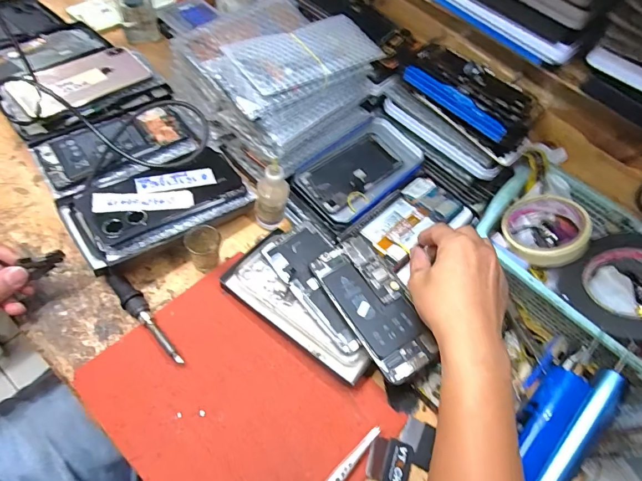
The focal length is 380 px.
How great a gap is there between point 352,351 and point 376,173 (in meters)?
0.237

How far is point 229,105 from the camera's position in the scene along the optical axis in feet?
1.481

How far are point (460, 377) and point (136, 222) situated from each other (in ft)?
1.083

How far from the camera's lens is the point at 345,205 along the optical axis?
0.475 meters

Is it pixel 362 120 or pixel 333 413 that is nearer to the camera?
pixel 333 413

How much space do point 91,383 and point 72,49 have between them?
1.540 feet

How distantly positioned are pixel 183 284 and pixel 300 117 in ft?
0.740

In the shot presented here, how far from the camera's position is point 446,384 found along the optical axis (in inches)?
11.80

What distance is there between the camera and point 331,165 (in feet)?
1.604

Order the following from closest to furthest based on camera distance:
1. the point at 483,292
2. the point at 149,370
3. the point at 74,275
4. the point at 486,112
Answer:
the point at 483,292, the point at 149,370, the point at 74,275, the point at 486,112

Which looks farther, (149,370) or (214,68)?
(214,68)

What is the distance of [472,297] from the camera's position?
1.037 feet

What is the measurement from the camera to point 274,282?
425 mm

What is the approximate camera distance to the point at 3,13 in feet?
1.842

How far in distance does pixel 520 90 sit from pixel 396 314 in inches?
12.71

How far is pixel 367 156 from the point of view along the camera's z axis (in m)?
0.513

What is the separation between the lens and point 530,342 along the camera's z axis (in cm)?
42.5

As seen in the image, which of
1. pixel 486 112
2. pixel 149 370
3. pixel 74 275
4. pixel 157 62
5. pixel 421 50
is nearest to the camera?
pixel 149 370

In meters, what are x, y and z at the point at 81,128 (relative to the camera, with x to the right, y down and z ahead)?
(-0.285, -0.133, 0.457)

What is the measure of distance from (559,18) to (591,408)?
0.360m

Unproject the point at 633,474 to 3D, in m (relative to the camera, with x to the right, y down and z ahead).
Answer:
(0.373, 0.279, 0.458)

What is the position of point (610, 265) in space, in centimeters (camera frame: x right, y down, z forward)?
(33.6, 2.9, 44.7)

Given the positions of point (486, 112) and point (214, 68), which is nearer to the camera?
point (214, 68)
